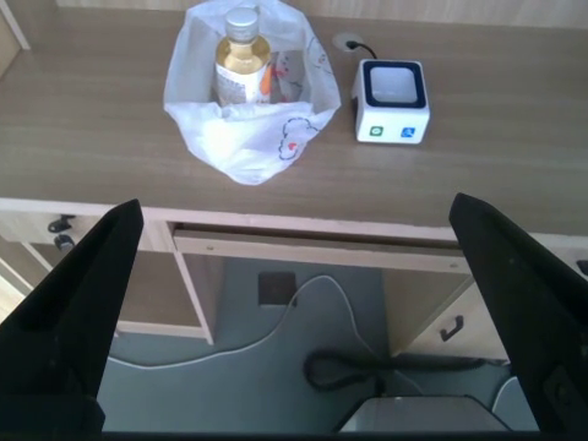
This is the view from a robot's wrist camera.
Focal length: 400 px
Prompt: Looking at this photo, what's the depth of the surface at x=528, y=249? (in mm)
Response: 103 mm.

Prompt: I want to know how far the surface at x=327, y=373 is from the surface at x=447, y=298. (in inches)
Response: 18.0 in.

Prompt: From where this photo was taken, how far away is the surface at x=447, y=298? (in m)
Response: 0.805 m.

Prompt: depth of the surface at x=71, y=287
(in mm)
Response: 87 mm.

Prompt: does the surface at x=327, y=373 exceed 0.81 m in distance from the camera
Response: Yes.

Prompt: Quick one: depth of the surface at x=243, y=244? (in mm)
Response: 626 mm.

